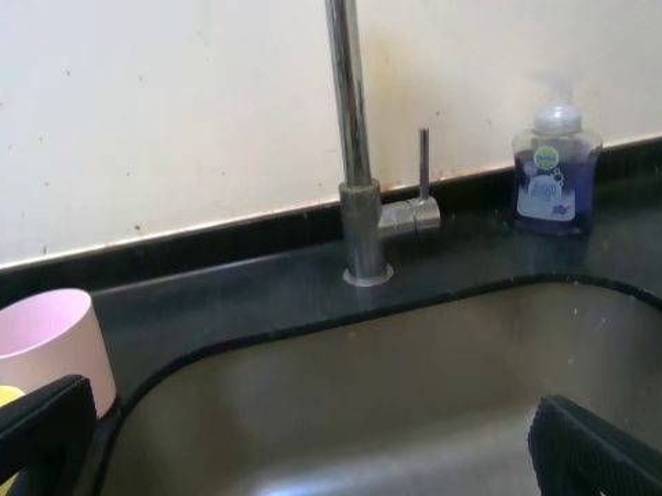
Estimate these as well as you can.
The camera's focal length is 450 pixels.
depth from camera for the tap @ column 348, row 138
Measure in cm. Write numbers in words. thirty centimetres
From the camera, how far is the blue soap bottle @ column 552, row 168? Measure in cm. Write numbers in words. thirty-four centimetres
What depth would a depth sensor at the camera report for the steel sink @ column 426, row 400? Measure in cm. Write numbers in words. thirty-one centimetres
How far does the camera sit from the point at column 109, row 325? Measure in cm. Write numbers in words. thirty-three centimetres
